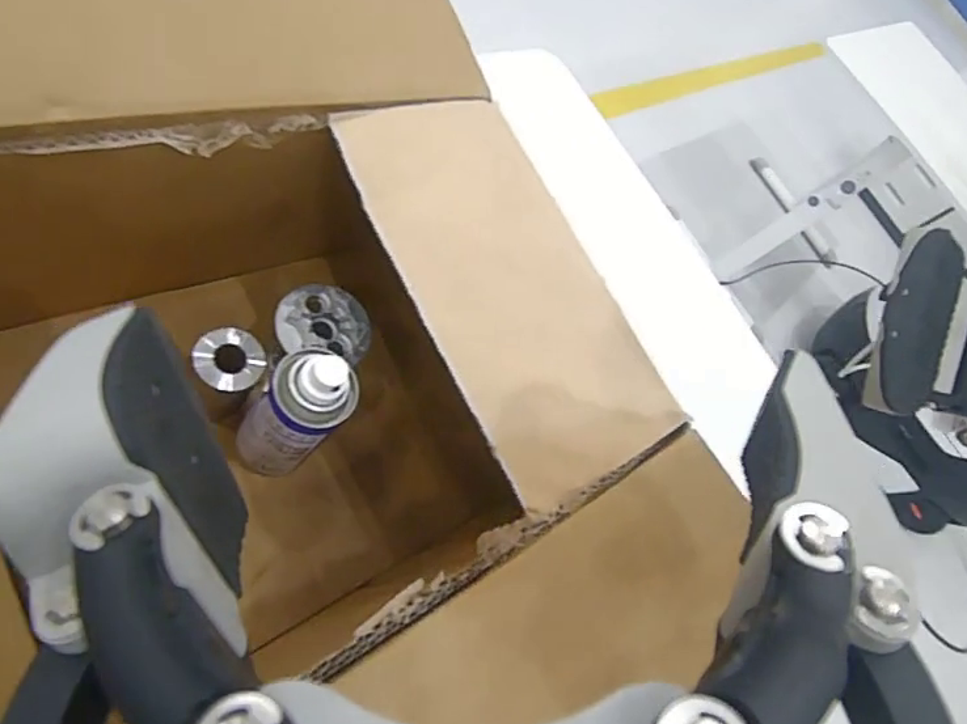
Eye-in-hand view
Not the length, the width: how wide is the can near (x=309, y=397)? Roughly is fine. 4 cm
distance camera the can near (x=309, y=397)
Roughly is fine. 31 cm
